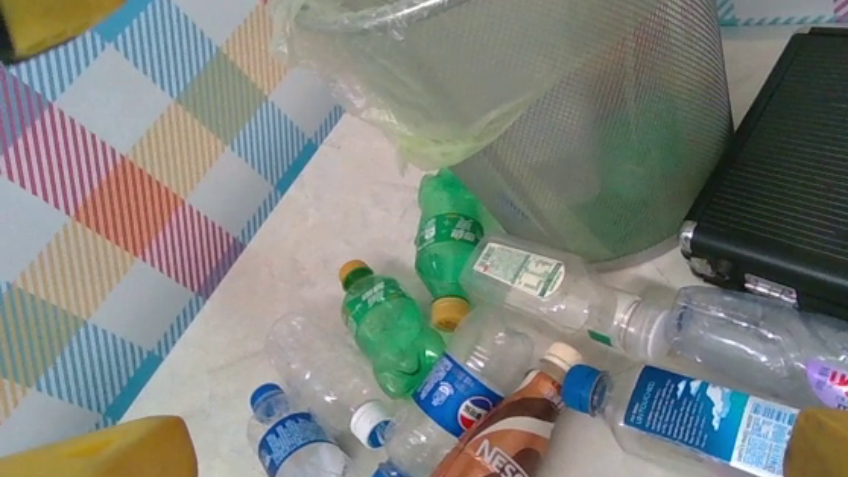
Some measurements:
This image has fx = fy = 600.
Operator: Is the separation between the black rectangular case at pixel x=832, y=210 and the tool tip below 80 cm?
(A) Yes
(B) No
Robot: (A)
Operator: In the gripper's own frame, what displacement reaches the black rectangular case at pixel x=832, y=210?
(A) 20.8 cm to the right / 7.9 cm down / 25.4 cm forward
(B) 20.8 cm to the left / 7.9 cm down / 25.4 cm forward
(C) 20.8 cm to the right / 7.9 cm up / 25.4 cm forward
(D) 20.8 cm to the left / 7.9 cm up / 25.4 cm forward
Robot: (A)
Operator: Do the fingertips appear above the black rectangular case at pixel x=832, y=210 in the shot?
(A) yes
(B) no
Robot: (B)
